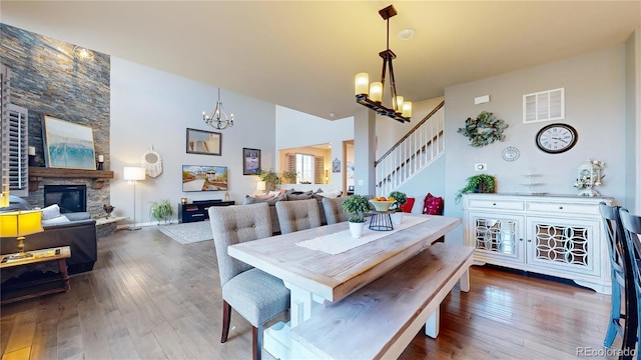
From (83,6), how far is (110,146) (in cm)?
497

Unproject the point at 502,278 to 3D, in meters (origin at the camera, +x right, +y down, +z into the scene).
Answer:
(2.11, 1.14, 2.84)

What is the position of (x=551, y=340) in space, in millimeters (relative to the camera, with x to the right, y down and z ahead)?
(1642, 1143, 1739)

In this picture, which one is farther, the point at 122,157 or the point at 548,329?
the point at 122,157

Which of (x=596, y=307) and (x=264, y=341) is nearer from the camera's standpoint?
(x=264, y=341)

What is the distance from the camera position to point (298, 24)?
2.28 meters

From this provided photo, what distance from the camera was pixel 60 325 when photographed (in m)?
1.93

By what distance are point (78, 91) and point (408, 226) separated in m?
7.17

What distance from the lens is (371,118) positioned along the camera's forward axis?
486cm

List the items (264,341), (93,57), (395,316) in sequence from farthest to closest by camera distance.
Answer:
1. (93,57)
2. (264,341)
3. (395,316)

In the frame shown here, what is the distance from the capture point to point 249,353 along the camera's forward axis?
164 centimetres

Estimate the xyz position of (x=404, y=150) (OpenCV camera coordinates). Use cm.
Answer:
(180, -63, 525)

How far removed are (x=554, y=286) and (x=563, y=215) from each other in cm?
77

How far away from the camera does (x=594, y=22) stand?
2.25m

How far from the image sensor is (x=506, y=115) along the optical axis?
333 centimetres

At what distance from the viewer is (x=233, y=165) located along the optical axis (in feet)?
26.7

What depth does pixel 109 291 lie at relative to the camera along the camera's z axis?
254 centimetres

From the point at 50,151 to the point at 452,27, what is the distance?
272 inches

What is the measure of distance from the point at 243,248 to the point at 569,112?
3926 mm

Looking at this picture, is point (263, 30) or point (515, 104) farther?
point (515, 104)

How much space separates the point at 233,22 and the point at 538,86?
368 cm

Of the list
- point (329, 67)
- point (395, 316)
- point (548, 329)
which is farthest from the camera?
point (329, 67)

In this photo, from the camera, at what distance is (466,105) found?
3652 mm
